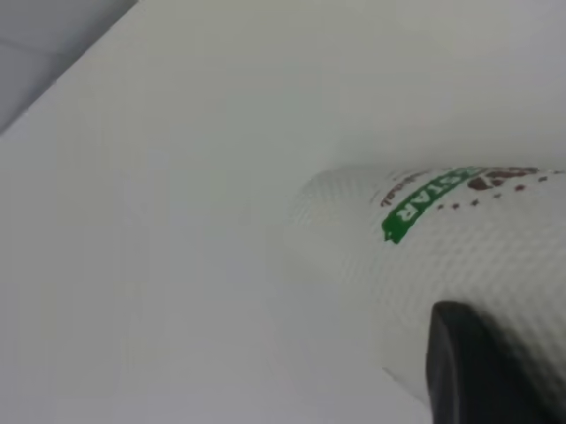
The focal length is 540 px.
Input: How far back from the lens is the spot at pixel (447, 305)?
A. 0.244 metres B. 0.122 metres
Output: B
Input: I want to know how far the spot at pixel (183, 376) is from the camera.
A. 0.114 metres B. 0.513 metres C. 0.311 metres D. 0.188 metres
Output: C
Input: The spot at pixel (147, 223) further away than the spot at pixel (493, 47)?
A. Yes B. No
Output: A
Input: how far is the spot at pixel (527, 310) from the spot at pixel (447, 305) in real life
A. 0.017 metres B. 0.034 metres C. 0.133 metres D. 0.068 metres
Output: A
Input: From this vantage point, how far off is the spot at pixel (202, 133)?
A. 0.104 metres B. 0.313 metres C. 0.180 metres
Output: B
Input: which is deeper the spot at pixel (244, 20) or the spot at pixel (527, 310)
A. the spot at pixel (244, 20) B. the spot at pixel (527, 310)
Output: A
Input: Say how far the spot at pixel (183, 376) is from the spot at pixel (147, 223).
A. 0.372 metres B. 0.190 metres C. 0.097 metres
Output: C
